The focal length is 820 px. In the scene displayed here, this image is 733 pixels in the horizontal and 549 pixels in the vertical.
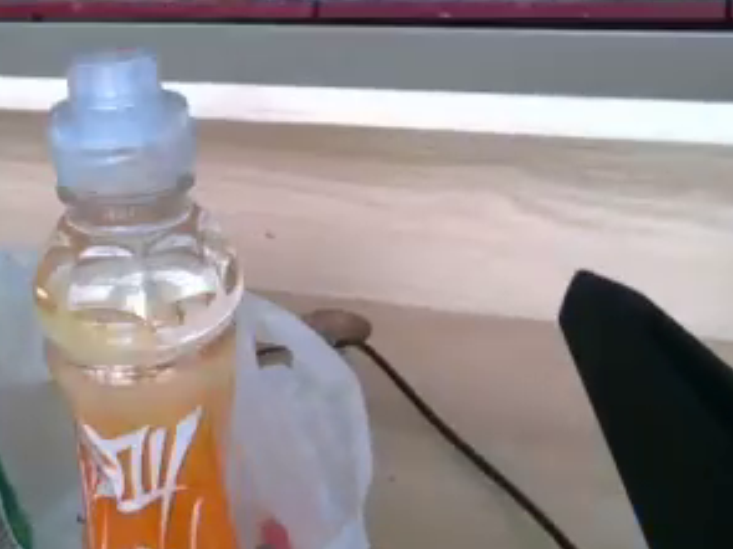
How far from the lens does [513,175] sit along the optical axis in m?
0.524

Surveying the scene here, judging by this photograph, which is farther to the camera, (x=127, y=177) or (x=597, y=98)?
(x=597, y=98)

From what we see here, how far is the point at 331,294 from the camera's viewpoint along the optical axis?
1.875 feet

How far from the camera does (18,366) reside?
0.385 m

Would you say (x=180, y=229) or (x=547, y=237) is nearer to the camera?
(x=180, y=229)

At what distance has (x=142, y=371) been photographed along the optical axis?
21.4 centimetres

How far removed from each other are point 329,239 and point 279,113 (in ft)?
0.466

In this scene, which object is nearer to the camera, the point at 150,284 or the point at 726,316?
the point at 150,284

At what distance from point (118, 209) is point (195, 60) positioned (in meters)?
0.264

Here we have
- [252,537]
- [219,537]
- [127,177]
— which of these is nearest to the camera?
[127,177]

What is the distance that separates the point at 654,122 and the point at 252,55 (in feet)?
0.675

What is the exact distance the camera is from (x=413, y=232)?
547 millimetres

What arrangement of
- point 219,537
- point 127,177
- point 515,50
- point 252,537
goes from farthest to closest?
point 515,50 → point 252,537 → point 219,537 → point 127,177

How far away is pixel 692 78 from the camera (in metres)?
0.429

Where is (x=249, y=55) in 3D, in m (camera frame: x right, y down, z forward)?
(-0.067, -0.122, 0.462)

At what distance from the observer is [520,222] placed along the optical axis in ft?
1.764

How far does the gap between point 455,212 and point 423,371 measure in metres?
0.105

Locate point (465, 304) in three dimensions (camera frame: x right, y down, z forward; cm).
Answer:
(6.1, 2.1, 56.5)

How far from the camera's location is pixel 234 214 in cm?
55.2

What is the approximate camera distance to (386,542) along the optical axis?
1.236 ft

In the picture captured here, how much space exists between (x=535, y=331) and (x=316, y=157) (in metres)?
0.178

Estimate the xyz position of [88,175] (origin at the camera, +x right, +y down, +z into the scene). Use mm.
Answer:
(-72, -26, 203)

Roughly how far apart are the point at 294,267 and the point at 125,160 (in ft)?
1.203
